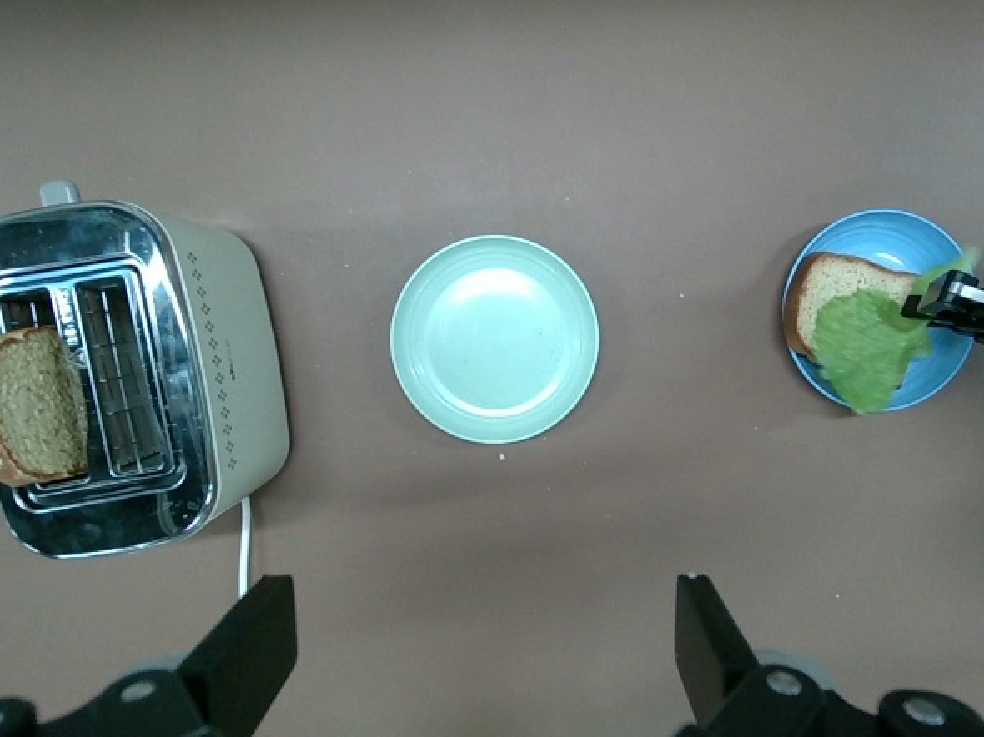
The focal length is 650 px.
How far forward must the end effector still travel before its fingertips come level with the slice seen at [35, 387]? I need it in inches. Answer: 10.7
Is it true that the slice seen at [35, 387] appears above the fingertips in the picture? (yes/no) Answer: Yes.
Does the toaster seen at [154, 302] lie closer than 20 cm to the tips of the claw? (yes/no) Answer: No.
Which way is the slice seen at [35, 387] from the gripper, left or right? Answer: left
